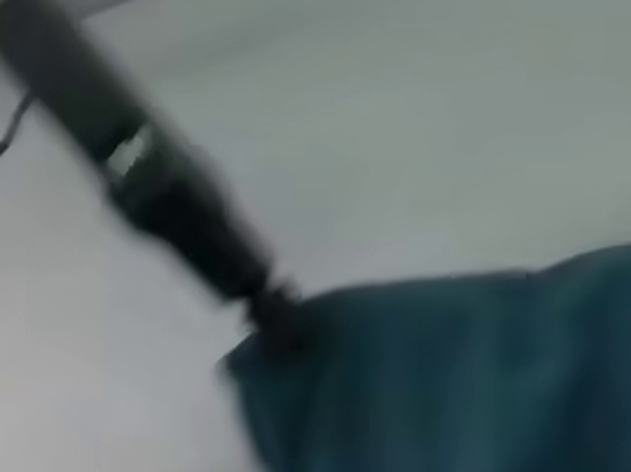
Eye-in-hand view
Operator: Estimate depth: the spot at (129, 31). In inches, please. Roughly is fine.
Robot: 33 in.
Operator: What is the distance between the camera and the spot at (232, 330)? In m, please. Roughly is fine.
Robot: 0.58 m.
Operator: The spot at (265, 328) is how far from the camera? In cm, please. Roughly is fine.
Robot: 54 cm.
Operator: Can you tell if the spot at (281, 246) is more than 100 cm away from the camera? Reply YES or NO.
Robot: NO.
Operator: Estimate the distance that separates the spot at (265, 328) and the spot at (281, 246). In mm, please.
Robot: 86 mm.
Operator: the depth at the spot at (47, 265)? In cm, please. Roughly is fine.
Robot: 65 cm.
